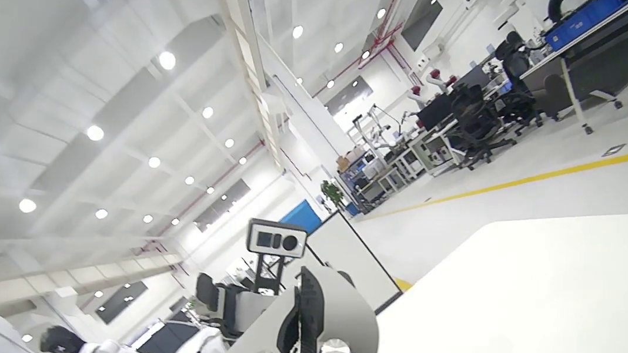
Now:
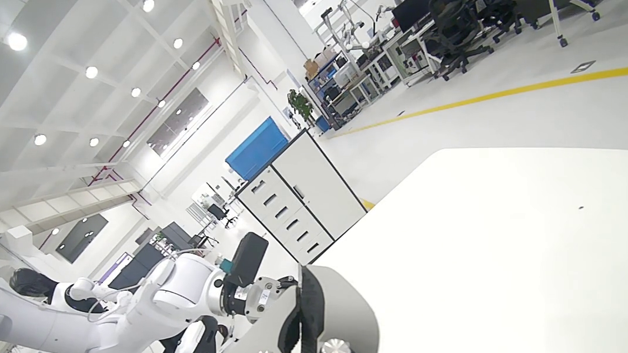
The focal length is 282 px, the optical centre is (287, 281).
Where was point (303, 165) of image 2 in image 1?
[334, 243]
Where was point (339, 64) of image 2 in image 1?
[368, 159]
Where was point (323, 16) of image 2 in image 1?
[354, 121]
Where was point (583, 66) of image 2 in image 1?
[613, 149]
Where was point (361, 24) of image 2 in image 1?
[388, 127]
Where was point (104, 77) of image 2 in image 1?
[164, 166]
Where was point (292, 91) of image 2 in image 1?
[325, 181]
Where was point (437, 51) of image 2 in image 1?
[461, 146]
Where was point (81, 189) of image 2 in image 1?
[129, 258]
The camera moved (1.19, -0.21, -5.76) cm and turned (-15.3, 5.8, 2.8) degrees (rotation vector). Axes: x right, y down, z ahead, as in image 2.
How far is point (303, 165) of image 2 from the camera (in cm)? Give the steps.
Same point in image 1: (334, 243)
Lens distortion: small
Corrected for the turn = (334, 243) rotated by (15.3, -5.8, -2.8) degrees = (303, 161)
Parallax in y = 161 - 165 = -4 px, too small to triangulate
Estimated depth ≈ 227.7 cm
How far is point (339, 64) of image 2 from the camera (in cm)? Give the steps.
Same point in image 1: (368, 159)
Lens distortion: small
Corrected for the turn = (368, 159) rotated by (15.3, -5.8, -2.8) degrees = (340, 56)
Parallax in y = 56 - 64 = -8 px, too small to triangulate
Estimated depth ≈ 532.6 cm
